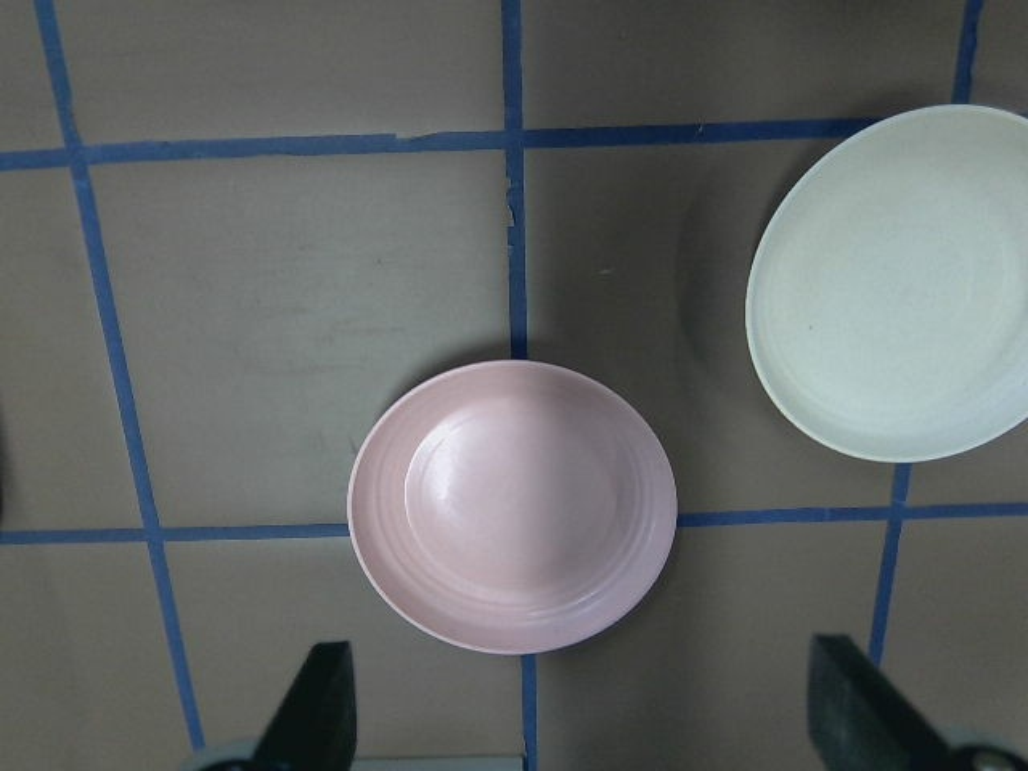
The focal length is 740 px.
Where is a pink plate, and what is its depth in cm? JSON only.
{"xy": [511, 489], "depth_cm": 47.9}
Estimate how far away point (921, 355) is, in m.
0.443
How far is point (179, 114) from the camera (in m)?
0.405
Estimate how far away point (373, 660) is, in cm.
52.4
